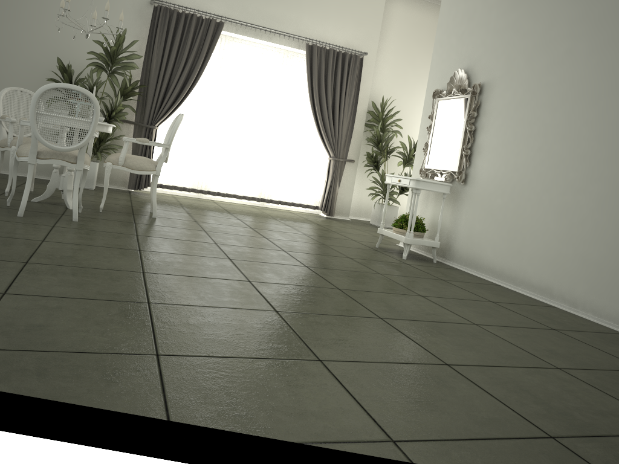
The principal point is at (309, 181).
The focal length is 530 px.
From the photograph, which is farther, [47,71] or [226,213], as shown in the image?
[47,71]

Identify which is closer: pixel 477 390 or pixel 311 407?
pixel 311 407

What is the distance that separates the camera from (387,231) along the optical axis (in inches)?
221

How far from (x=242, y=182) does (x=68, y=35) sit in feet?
10.1

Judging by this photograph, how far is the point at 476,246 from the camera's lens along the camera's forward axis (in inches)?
198

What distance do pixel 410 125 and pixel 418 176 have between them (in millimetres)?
3312

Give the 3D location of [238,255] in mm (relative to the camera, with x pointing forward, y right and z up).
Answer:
(3978, -529, -550)

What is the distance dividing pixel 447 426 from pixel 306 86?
6925mm

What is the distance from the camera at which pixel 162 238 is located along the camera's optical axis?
13.6 ft

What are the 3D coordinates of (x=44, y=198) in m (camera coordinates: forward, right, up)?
(4.99, -2.48, -0.16)

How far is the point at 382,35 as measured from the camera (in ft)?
29.5

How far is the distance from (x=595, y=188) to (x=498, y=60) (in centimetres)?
175

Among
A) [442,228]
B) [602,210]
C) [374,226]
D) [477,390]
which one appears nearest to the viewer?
[477,390]

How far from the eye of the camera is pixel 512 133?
479 centimetres

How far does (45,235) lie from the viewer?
354cm

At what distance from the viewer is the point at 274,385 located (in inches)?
69.5

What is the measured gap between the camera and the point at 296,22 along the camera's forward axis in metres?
8.16

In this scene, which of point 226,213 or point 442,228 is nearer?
point 442,228

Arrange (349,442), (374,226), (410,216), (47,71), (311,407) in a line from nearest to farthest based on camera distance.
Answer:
1. (349,442)
2. (311,407)
3. (410,216)
4. (47,71)
5. (374,226)

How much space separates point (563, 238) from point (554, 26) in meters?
1.80

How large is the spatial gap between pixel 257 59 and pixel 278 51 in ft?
1.14

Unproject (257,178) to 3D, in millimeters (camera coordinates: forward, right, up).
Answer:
(8133, -797, 46)

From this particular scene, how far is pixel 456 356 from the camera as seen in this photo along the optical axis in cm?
240
